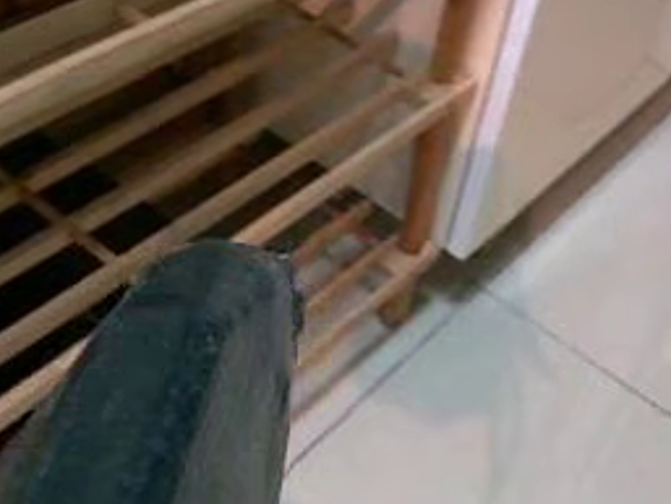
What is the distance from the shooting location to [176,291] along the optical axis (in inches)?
3.17

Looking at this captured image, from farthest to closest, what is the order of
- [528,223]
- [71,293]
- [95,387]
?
[528,223]
[71,293]
[95,387]

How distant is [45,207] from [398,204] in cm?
32.4

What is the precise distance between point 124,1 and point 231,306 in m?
0.45

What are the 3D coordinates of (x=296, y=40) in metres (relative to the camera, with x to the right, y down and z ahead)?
(-0.030, -0.164, 0.822)

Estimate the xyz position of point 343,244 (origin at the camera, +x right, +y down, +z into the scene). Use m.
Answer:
(0.008, -0.005, 0.874)

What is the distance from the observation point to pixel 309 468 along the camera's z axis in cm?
88.5

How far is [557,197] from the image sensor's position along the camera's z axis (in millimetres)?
1113

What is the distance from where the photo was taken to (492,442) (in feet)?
2.98

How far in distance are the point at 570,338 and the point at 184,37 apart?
60.2cm

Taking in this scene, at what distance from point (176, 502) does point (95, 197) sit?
672mm

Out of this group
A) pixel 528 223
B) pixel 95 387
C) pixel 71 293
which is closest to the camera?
pixel 95 387

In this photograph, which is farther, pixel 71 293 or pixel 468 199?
pixel 468 199

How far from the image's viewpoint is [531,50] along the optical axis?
0.78 m

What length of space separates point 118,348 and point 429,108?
0.73m

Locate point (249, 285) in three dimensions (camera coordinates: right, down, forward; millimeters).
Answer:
(-7, 3, 85)

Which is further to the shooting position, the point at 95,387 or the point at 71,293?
the point at 71,293

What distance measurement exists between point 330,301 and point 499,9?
28.7cm

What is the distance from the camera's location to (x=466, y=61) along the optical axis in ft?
2.58

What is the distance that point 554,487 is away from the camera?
2.900 feet

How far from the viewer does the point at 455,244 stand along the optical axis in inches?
36.31

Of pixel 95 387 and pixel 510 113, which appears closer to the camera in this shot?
pixel 95 387

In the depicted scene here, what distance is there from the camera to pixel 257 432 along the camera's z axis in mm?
84
